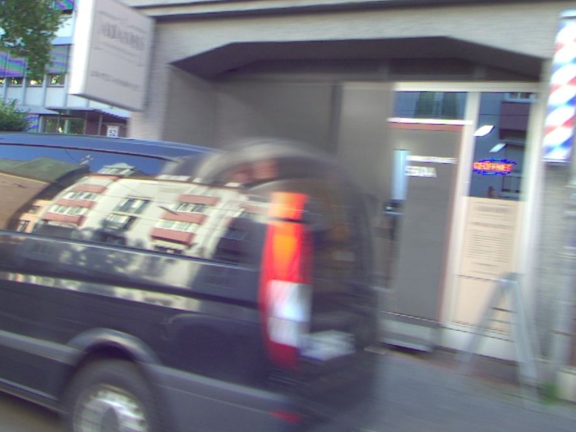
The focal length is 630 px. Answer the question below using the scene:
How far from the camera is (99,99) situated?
25.2 ft

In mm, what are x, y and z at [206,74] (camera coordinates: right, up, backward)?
(-1216, 2006, -9258)

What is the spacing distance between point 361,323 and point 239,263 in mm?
1086

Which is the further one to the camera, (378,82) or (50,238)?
(378,82)

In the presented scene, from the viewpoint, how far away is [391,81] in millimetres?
8733

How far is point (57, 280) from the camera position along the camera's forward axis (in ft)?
11.3

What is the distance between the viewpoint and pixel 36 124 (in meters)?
29.9

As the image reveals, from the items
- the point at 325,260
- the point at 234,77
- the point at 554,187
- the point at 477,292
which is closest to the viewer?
the point at 325,260

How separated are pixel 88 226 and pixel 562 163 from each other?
4.78 m

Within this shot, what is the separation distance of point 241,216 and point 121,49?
5.68 m

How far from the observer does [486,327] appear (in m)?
6.92

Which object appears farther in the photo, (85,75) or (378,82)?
(378,82)

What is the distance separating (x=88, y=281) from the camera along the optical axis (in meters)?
3.32

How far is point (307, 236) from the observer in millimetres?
3028

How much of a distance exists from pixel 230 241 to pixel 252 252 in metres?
0.12

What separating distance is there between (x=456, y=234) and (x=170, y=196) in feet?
17.6

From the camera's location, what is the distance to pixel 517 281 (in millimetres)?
6746

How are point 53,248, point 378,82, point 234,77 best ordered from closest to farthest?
1. point 53,248
2. point 378,82
3. point 234,77

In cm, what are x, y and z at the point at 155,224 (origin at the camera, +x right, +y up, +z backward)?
(-73, -5, -340)

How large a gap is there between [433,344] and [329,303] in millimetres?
4630

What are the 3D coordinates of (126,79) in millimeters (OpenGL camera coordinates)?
(-2144, 1746, -8159)

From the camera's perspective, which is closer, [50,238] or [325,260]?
[325,260]

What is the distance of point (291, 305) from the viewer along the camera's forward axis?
3.04 metres
